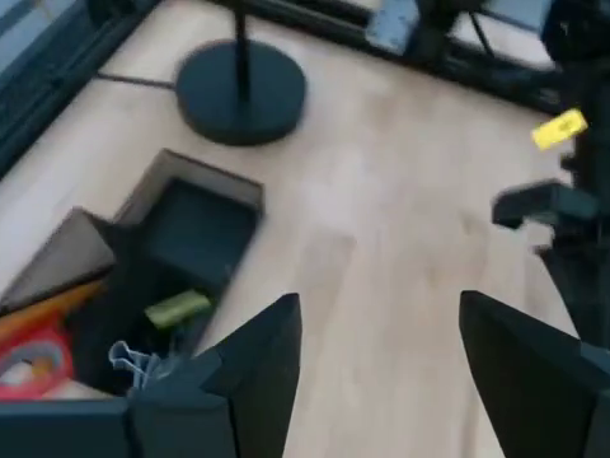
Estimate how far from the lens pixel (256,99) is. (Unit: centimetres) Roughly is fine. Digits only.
48
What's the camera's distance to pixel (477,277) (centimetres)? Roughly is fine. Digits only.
42
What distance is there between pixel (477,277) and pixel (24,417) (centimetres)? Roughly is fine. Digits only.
44
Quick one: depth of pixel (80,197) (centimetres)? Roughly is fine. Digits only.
43
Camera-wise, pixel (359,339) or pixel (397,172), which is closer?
pixel (359,339)
